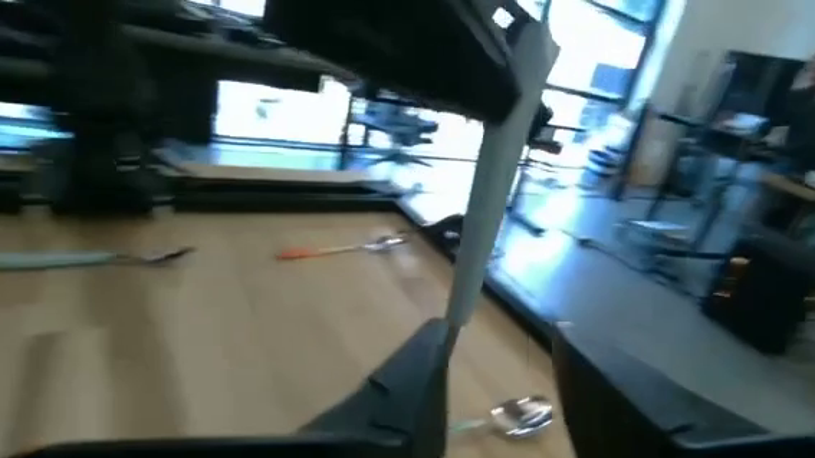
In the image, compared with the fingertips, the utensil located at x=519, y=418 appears lower.
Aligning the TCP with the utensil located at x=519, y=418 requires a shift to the right.
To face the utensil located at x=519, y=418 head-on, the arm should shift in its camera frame down.
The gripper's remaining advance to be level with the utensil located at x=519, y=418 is 21.9 centimeters.
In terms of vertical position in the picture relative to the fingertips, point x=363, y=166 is further up.
